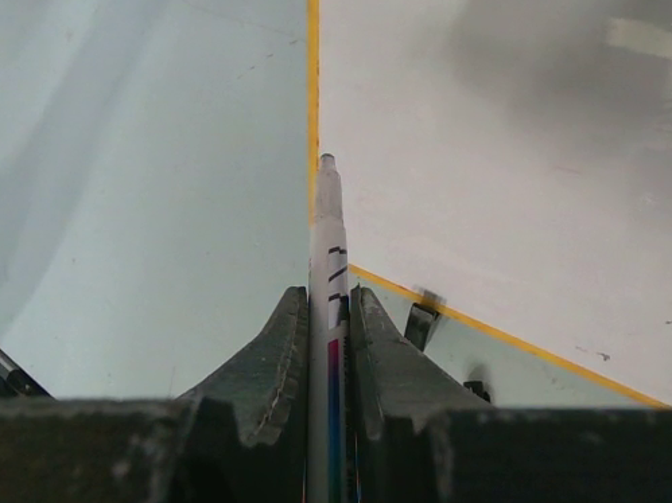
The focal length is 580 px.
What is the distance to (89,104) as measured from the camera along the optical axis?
454 millimetres

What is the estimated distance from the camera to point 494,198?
261 mm

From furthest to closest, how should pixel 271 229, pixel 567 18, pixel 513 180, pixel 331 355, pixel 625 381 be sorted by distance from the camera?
1. pixel 271 229
2. pixel 625 381
3. pixel 513 180
4. pixel 567 18
5. pixel 331 355

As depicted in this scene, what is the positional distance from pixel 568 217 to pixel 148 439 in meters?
0.240

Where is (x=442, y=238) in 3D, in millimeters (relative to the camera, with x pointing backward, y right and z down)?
(-293, 54, -7)

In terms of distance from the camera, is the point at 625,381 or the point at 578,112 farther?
the point at 625,381

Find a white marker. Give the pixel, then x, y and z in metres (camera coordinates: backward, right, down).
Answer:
(330, 223), at (-0.153, -0.001, -0.007)

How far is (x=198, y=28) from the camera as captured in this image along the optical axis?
1.417 ft

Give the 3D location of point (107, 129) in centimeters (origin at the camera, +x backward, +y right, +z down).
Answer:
(-44.4, -17.7, -9.5)

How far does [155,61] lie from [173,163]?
0.088 m

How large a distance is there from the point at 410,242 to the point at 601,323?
100 millimetres

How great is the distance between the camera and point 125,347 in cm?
40.5

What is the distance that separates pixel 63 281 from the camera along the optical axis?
43.3 centimetres

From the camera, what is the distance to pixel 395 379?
86mm

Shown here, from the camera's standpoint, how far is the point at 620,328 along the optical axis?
265 millimetres

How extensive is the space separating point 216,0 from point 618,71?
0.325m

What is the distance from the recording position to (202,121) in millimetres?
416

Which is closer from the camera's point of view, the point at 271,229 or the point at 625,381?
the point at 625,381
